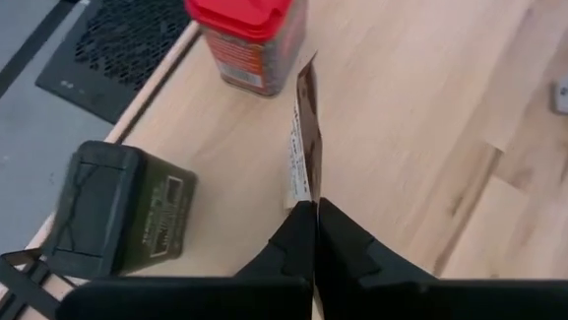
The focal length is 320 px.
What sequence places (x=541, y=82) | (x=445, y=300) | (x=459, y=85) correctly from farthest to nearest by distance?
(x=541, y=82)
(x=459, y=85)
(x=445, y=300)

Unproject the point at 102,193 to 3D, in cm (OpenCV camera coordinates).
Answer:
(-7.7, 1.4, 13.5)

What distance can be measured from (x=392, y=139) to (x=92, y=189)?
0.588 feet

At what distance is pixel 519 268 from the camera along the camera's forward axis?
13.39 inches

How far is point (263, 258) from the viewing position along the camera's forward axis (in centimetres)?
6.6

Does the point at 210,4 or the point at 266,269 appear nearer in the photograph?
the point at 266,269

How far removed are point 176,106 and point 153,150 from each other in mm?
34

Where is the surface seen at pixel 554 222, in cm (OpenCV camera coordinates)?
(30.0, 6.9, 34.8)

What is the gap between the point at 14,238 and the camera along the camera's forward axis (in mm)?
1075

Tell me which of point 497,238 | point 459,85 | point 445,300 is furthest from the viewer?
point 497,238

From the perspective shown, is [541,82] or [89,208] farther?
[541,82]

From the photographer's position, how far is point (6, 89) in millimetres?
1168

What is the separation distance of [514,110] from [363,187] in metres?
0.28

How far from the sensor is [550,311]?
0.04 meters

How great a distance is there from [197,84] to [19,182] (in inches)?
48.83

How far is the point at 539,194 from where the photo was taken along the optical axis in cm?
35.3

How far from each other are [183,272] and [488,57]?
260mm

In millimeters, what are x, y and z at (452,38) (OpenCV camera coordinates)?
(123, -89, 230)

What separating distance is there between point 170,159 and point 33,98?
4.195 ft

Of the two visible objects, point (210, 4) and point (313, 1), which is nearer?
point (210, 4)

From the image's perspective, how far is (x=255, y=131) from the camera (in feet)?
0.73

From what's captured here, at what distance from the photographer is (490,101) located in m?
0.37

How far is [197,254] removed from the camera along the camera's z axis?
20.8 cm
